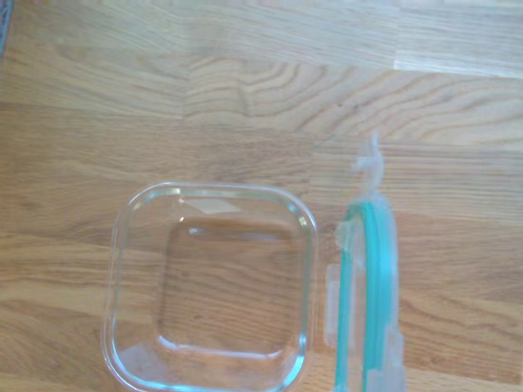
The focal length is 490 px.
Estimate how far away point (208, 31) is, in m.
0.377
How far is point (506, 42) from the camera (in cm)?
34.6
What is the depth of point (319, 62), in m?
0.362
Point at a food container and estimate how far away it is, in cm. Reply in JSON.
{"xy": [211, 285], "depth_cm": 34.9}
